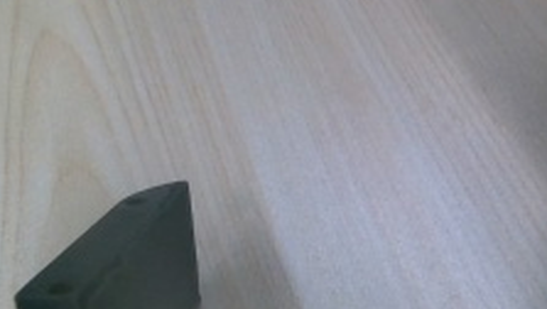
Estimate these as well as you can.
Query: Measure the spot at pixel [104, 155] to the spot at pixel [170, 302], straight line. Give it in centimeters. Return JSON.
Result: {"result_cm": 5.4}
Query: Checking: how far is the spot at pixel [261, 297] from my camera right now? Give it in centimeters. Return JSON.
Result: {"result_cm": 10.4}
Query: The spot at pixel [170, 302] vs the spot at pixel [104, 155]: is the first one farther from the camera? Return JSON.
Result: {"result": false}
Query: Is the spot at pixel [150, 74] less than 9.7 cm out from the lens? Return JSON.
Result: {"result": false}
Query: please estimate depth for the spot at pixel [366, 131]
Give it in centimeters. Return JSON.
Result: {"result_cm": 12.1}
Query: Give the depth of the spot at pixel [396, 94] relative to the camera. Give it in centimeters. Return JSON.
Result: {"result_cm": 12.6}
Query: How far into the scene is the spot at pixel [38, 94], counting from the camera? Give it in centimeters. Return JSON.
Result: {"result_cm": 13.9}
